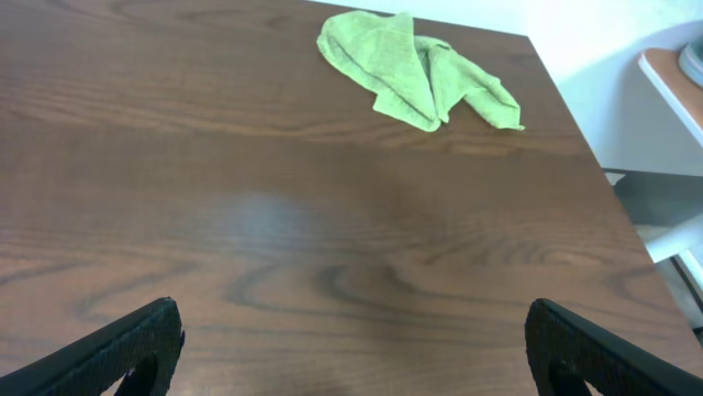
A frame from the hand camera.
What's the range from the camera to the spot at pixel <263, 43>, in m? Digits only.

0.582

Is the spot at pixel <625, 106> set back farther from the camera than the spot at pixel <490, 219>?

yes

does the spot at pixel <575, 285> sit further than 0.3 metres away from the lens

yes

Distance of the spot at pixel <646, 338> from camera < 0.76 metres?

yes

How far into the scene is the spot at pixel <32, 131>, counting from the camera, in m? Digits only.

0.415

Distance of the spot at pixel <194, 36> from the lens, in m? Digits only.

0.556

